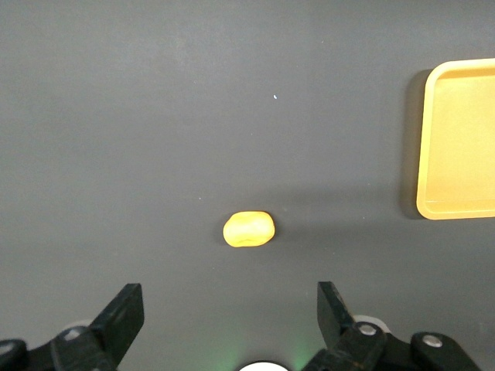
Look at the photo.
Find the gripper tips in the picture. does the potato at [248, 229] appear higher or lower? higher
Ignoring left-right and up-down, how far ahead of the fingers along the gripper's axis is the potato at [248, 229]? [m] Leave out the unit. 0.347
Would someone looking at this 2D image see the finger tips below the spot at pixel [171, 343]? no
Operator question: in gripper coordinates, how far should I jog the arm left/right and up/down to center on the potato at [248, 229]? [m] right by 0.008 and down by 0.039
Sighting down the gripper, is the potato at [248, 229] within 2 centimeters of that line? no
